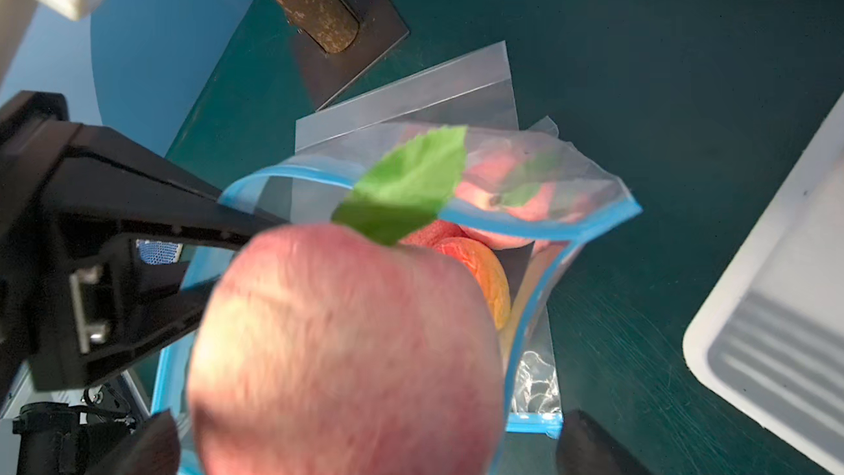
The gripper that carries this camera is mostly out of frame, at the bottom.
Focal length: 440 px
- the peach near (317, 454) L-R distance from jaws: left by 0.3 inches
